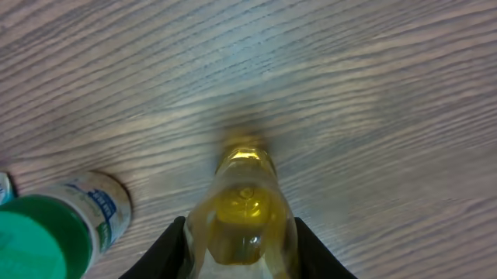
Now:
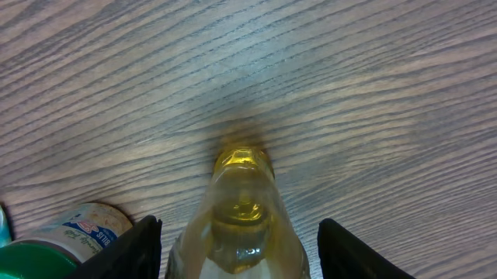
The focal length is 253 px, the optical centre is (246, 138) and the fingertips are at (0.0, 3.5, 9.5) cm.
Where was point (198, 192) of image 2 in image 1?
[184, 162]
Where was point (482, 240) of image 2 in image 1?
[439, 205]
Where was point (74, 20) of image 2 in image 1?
[72, 6]
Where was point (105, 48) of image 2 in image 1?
[99, 32]
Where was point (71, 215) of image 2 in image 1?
[70, 180]
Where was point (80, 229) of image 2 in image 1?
[78, 188]
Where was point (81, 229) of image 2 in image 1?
[80, 188]
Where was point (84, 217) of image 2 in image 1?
[82, 181]
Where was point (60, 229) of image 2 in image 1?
[62, 187]
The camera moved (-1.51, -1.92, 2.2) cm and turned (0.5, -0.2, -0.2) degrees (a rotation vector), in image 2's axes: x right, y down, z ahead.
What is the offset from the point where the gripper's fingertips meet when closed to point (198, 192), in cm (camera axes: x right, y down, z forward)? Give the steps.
Match in image 1: (184, 162)
Lens distortion: small
Corrected for the turn = (184, 162) rotated by (-0.5, 0.2, 0.2) degrees = (185, 164)
Shift in y = 164 - 192 = -28 px
Pixels from centre = 164 - 138 = 26 px
Depth = (focal length × move down - pixels from centre × move ahead) / shift = (253 × (-1.92) - 26 × 2.2) / (-28) = (-485.76 - 57.2) / (-28) = -542.96 / (-28) = 19.4 cm
Right of the camera = (x - centre x) × depth / focal length = (198 - 246) × 19.4 / 253 = -3.7 cm
Down from the camera = (y - centre y) × depth / focal length = (192 - 138) × 19.4 / 253 = 4.1 cm
From the fingertips = (right, down, depth) - fingertips = (-3.7, 4.1, 19.4) - (0.0, 3.5, 9.5) = (-3.7, 0.6, 9.9) cm
Between the fingers? no
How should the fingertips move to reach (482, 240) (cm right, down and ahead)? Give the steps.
Match in image 1: (439, 205)
Lens distortion: small
Corrected for the turn = (439, 205) rotated by (-0.5, 0.2, 0.2) degrees = (441, 208)
Shift in x = 441 - 482 = -41 px
Pixels from centre = 441 - 246 = 195 px
Depth = (focal length × move right - pixels from centre × move ahead) / shift = (253 × (-1.51) - 195 × 2.2) / (-41) = (-382.03 - 429) / (-41) = -811.03 / (-41) = 19.8 cm
Right of the camera ≈ 18.7 cm
Down from the camera ≈ 8.1 cm
From the fingertips = (right, down, depth) - fingertips = (18.7, 8.1, 19.8) - (0.0, 3.5, 9.5) = (18.7, 4.6, 10.3) cm
Between the fingers? no
